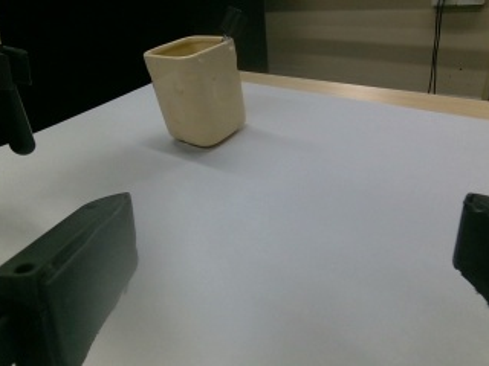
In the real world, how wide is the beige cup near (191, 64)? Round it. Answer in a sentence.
It measures about 4in.
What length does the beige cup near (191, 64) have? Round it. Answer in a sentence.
It's about 5in long.
